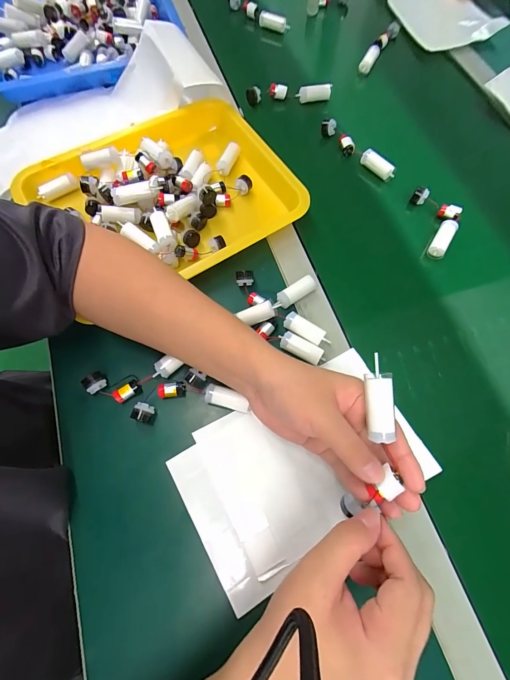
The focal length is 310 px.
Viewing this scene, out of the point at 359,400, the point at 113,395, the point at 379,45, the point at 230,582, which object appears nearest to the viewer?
the point at 359,400

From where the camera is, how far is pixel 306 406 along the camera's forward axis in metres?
0.241

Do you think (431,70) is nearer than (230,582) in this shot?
No

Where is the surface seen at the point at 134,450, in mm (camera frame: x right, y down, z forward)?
(-129, 119, 338)

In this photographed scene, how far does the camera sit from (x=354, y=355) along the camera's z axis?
36.1 centimetres

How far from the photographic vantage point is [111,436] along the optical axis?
33.7 cm

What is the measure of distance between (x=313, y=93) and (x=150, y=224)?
1.204ft

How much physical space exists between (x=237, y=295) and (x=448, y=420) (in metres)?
0.288

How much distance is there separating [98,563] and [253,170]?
1.657 ft

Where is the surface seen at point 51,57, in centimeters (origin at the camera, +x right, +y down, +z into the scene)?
(-37.3, -51.6, 57.5)

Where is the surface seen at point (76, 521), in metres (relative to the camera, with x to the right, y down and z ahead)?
(-0.176, 0.179, 0.311)

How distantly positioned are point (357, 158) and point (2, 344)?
528 mm

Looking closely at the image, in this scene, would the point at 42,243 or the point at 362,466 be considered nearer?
the point at 362,466

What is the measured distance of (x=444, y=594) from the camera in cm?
29.6

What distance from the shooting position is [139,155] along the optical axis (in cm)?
43.6

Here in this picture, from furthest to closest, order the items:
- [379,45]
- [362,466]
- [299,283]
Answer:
1. [379,45]
2. [299,283]
3. [362,466]

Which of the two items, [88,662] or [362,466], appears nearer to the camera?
[362,466]

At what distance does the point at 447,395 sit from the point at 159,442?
0.328m

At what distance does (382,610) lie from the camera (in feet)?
0.626

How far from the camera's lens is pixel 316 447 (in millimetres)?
285

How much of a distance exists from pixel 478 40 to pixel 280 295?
0.658 m

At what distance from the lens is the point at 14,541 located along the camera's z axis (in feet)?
0.811

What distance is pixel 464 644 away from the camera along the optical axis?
10.95 inches
